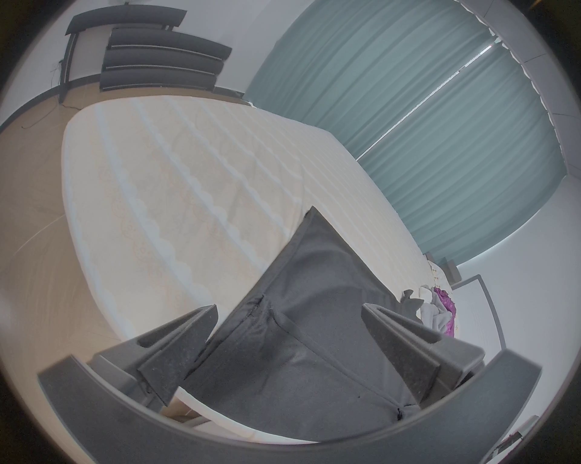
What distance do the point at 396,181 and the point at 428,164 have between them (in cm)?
35.9

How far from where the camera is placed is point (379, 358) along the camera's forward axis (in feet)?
0.73

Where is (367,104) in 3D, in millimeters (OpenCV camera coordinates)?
(729, -1205, 1118)

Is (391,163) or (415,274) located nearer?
(415,274)

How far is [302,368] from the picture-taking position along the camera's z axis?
14.5 cm

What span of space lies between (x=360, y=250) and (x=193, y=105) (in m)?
0.54

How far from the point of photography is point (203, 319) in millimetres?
78

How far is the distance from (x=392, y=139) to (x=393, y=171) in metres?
0.30

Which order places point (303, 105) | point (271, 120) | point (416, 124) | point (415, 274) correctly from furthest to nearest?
point (303, 105) → point (416, 124) → point (415, 274) → point (271, 120)

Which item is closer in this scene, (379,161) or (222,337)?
(222,337)

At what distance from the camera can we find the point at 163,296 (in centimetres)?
11.3

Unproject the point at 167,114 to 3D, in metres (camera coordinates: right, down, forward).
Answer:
(-0.234, -0.226, 0.205)

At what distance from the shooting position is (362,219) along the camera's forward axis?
49.6 centimetres

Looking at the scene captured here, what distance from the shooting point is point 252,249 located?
19.5 cm

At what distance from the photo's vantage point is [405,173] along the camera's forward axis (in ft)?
4.07

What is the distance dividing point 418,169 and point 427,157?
14.8 centimetres

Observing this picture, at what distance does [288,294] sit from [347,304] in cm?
12.1

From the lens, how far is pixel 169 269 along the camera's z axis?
0.13 m

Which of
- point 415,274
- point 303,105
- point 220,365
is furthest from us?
point 303,105

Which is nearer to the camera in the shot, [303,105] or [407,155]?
[407,155]

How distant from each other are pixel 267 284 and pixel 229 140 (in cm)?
28.9

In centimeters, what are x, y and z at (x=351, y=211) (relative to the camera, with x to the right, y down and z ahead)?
(18.8, -6.5, 46.1)

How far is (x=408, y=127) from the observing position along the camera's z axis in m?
1.04
